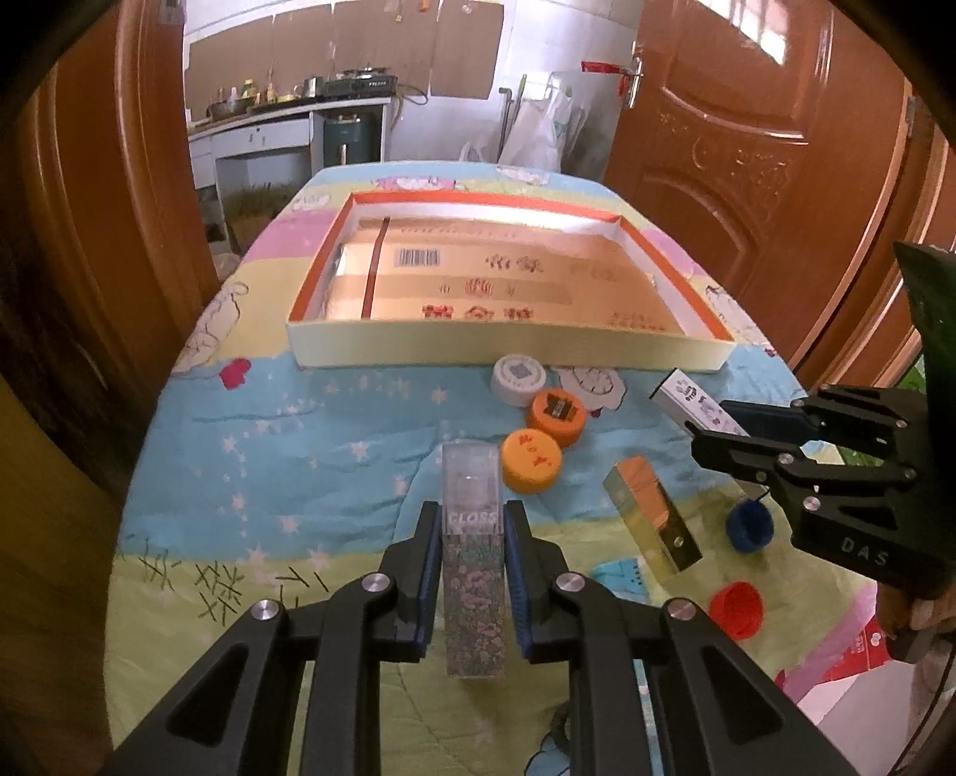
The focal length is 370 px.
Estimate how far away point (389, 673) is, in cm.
10.9
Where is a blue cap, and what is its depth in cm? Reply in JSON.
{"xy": [748, 521], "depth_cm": 15.3}
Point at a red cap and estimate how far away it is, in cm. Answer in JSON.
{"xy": [735, 610], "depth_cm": 12.7}
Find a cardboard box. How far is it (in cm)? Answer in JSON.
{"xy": [413, 276], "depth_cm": 25.9}
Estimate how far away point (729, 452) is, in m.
0.13
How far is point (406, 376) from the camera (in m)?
0.20
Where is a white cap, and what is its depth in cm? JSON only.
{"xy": [519, 375], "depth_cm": 19.7}
